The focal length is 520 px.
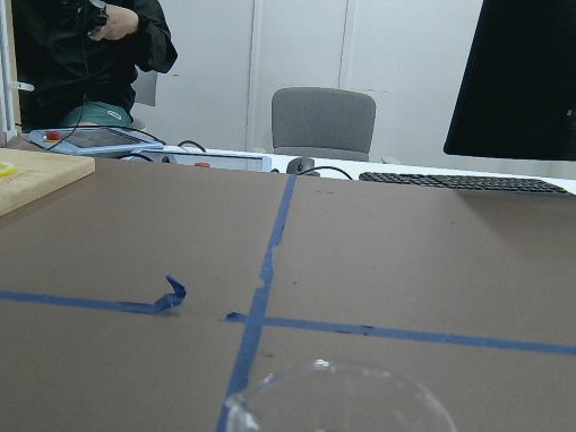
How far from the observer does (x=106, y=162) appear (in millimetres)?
674

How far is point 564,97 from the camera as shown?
742 mm

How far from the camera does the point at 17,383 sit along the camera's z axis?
237 millimetres

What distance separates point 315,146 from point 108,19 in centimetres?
102.0

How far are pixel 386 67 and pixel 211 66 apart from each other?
831mm

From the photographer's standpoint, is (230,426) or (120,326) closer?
(230,426)

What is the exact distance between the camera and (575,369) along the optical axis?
0.951 ft

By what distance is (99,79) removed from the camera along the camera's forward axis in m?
1.595

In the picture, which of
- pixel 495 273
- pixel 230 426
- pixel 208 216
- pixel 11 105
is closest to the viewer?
pixel 230 426

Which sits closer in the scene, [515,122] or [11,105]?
[11,105]

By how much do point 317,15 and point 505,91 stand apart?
188.8 cm

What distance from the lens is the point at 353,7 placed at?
242.6 cm

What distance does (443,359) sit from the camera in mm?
289

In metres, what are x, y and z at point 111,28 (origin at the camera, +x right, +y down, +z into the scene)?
(-0.502, -0.532, 1.505)

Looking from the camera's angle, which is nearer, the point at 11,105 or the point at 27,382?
the point at 27,382

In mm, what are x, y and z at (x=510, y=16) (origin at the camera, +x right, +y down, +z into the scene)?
(282, -253, 672)

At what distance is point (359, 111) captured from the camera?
2214mm

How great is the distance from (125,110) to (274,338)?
153.0 cm

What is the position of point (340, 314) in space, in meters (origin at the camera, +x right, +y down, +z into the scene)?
(0.033, 0.063, 0.329)

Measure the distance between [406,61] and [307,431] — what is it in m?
2.479

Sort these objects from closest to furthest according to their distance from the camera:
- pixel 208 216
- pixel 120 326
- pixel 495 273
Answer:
pixel 120 326 → pixel 495 273 → pixel 208 216

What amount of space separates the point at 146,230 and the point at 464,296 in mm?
262

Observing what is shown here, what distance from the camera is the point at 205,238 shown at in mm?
440
